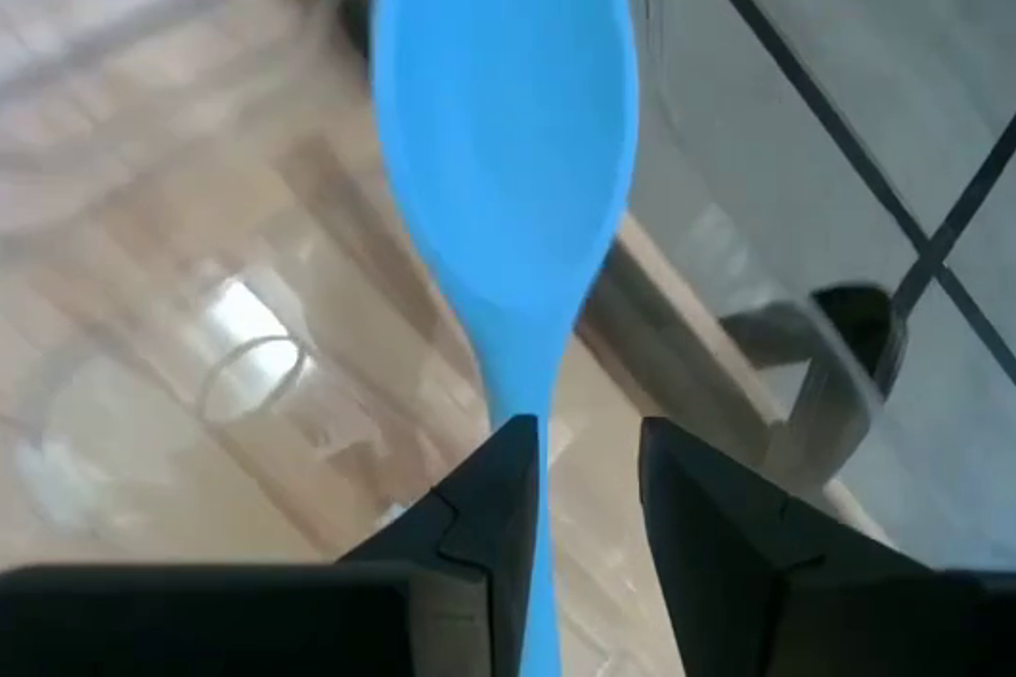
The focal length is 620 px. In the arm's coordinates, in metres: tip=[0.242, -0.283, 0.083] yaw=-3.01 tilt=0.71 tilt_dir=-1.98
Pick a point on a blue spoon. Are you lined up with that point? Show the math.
Blue spoon: at (504, 161)
Going straight down, the gripper lands at: (444, 460)
Gap right in the picture ≈ -0.016 m, ignoring height (the point only appears right of the landing spot because of the viewpoint)
Gap up in the picture ≈ 0.054 m
Picture right, in the arm's axes = (cos(yaw), sin(yaw)) = (cos(-3.01), sin(-3.01)) = (-0.991, -0.131)
Picture up, in the arm's axes = (-sin(yaw), cos(yaw)) = (0.131, -0.991)
Move = gap right × picture right + gap up × picture up = -0.016 × (-0.991, -0.131) + 0.054 × (0.131, -0.991) = (0.023, -0.051) m
Target = tip + move = (0.242, -0.283) + (0.023, -0.051) = (0.265, -0.334) m
Distance to move = √(0.023² + (-0.051)²) = 0.056 m
Lined up (within 0.02 m)? 0.056 ≥ 0.02, so no
